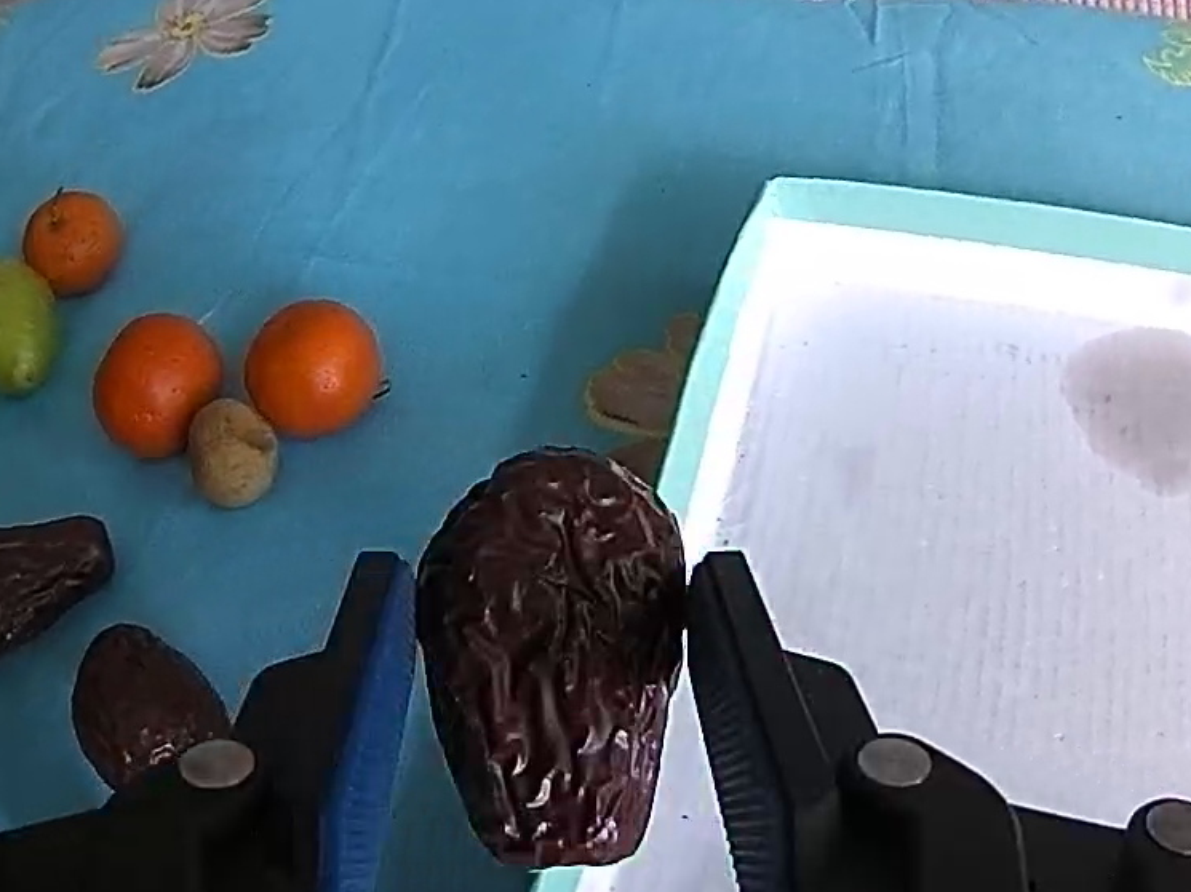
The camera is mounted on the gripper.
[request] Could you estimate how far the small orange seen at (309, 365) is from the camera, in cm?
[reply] Approx. 24.0 cm
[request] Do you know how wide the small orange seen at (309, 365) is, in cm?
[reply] Approx. 3.6 cm
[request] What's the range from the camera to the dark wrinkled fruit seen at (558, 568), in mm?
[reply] Approx. 117 mm
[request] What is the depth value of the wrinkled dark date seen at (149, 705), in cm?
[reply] Approx. 17.5 cm
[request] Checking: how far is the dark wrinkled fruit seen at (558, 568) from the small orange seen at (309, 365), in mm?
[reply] Approx. 139 mm
